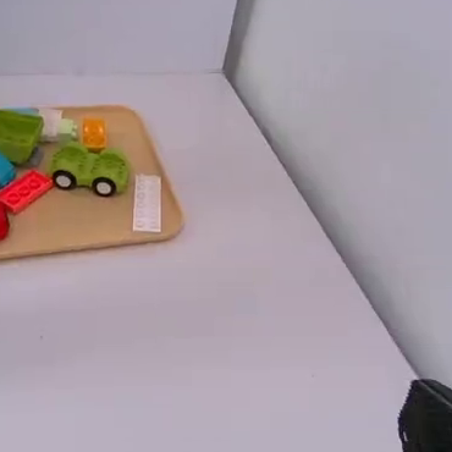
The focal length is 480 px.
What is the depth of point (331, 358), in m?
0.468
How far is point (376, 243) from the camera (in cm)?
54.7
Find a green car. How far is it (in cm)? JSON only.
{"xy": [103, 172], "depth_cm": 56.8}
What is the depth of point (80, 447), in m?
0.377
